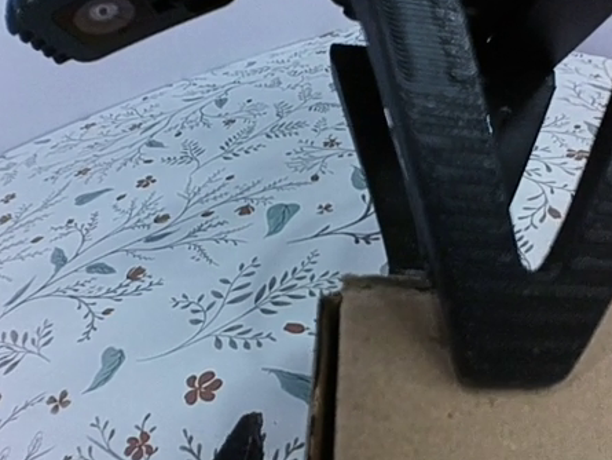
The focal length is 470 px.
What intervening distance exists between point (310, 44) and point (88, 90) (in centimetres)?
30.0

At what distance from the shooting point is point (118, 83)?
20.09 inches

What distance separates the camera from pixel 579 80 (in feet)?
1.301

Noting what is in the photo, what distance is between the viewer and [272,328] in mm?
206

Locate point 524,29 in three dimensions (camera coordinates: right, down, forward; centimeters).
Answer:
(5.5, -5.0, 10.1)

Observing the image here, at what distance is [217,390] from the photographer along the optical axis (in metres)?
0.181

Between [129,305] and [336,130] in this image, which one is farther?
[336,130]

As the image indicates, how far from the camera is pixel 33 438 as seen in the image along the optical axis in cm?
16.5

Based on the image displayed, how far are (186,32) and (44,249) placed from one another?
1.183 ft

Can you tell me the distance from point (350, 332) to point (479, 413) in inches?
0.83

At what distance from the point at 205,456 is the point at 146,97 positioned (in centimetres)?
46.4

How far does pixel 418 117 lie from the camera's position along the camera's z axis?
0.159 feet

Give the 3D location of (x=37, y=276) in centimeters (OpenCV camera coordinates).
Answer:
(-16.7, 3.1, 26.0)

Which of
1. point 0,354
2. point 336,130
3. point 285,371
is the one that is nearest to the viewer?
point 285,371

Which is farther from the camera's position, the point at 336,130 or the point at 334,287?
the point at 336,130

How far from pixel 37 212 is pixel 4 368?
16.1cm

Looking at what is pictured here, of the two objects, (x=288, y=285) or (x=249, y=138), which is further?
(x=249, y=138)

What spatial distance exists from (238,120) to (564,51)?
1.092 feet

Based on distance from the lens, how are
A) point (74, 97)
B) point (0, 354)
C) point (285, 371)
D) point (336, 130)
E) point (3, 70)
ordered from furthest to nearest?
1. point (74, 97)
2. point (3, 70)
3. point (336, 130)
4. point (0, 354)
5. point (285, 371)

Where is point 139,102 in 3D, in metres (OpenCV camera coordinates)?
(-0.195, -0.145, 0.509)

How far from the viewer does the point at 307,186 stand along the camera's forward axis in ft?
0.988

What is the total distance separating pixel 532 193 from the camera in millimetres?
258

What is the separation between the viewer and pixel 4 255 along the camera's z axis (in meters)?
0.282
